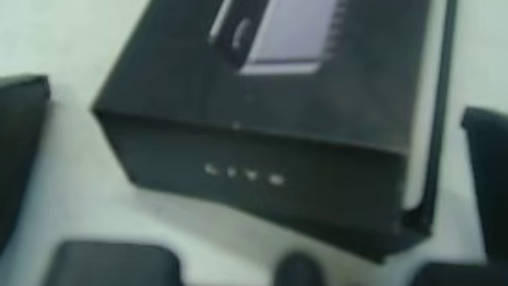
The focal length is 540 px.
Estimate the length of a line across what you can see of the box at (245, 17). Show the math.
Real size ≈ 5.5 cm
Edge pixels: (146, 12), (425, 28)
Size in the image = √((425 - 146)² + (28 - 12)²) = 279 px
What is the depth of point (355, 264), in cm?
11.5
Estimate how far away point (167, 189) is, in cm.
11.2
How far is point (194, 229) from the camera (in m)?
0.11
